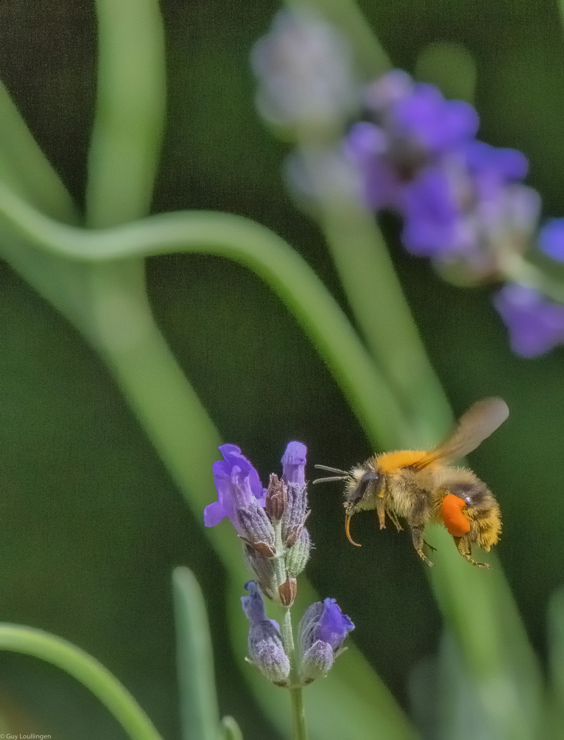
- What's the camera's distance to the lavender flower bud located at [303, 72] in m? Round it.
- 0.08 metres
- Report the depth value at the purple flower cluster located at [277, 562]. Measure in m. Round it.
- 0.08 metres
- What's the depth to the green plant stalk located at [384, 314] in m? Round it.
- 0.09 metres
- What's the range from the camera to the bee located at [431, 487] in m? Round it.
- 0.08 metres
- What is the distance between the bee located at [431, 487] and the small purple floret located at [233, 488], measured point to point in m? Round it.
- 0.02 metres
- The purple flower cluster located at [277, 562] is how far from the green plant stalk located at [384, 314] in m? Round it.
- 0.03 metres
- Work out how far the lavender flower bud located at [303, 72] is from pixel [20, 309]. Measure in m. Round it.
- 0.04 metres
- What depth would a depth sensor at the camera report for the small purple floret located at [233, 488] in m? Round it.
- 0.08 metres
